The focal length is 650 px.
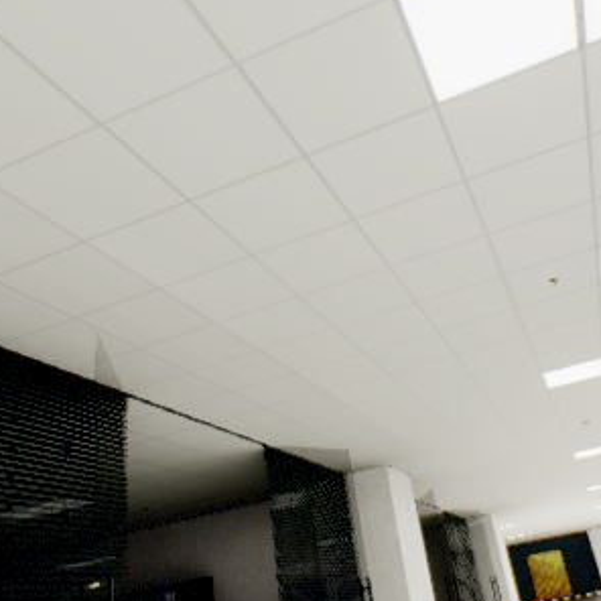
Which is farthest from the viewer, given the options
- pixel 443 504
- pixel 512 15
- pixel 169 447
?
pixel 443 504

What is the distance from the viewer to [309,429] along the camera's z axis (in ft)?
18.7

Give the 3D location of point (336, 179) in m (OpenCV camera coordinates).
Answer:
(0.15, -0.47, 2.54)

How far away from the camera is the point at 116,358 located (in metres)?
3.81

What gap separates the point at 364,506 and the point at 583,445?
3.03 meters

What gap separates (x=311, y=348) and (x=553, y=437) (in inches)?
182

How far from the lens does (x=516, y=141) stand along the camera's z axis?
8.05 feet

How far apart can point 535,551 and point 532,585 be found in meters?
1.13

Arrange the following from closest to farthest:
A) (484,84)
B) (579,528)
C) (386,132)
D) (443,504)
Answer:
1. (484,84)
2. (386,132)
3. (443,504)
4. (579,528)

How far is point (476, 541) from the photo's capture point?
43.3ft

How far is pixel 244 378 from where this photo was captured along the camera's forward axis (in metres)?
4.37

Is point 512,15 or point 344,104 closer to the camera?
point 512,15

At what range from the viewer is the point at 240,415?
5064 mm

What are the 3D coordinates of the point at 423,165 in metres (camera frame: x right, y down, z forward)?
(0.49, -0.53, 2.52)

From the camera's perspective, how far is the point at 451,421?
20.0 feet

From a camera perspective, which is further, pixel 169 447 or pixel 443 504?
pixel 443 504

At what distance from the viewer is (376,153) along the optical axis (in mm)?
2427

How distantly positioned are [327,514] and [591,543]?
720 inches

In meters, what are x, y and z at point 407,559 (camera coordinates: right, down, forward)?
(1.21, 2.87, 7.12)

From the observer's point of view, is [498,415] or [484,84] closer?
[484,84]

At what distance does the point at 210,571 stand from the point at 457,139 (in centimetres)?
740

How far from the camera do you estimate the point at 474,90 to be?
2.18m

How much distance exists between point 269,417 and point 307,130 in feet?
10.9
